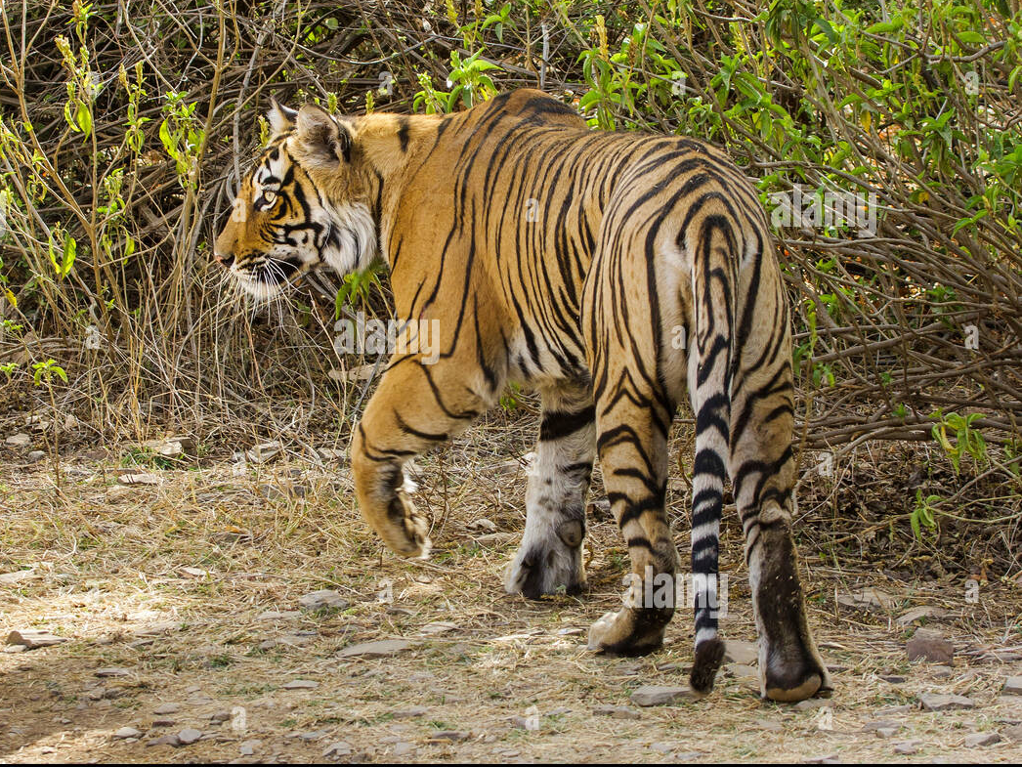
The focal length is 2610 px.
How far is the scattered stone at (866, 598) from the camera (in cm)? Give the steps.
Opposite edges: (836, 599), (895, 600)
Real size ≈ 21.7 cm
Apparent size = √((895 - 836)² + (600 - 599)²) = 59 px
Distance = focal length × real size / apparent size = 2610 × 21.7 / 59 = 959.9 cm
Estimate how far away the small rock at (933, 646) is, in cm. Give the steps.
Opposite edges: (906, 646), (953, 646)
Real size ≈ 15.2 cm
Apparent size = 953 - 906 = 47 px
Distance = focal length × real size / apparent size = 2610 × 15.2 / 47 = 844.1 cm
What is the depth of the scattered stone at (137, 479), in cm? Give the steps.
Opposite edges: (118, 480), (161, 479)
Real size ≈ 21.3 cm
Apparent size = √((161 - 118)² + (480 - 479)²) = 43 px
Distance = focal length × real size / apparent size = 2610 × 21.3 / 43 = 1292.9 cm
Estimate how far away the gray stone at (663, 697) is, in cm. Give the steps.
Opposite edges: (631, 701), (703, 695)
Real size ≈ 21.4 cm
Apparent size = √((703 - 631)² + (701 - 695)²) = 72 px
Distance = focal length × real size / apparent size = 2610 × 21.4 / 72 = 775.7 cm
